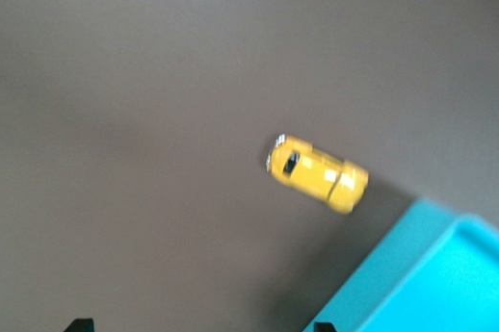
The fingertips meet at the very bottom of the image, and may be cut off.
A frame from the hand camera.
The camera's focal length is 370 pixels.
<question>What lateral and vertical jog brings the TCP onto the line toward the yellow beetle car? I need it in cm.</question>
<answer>8.5 centimeters right / 6.1 centimeters up</answer>
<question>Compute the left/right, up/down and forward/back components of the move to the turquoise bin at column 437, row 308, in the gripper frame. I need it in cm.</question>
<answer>25.4 centimeters right / 10.5 centimeters down / 25.6 centimeters forward</answer>
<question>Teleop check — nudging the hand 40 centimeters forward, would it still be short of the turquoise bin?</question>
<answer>No</answer>
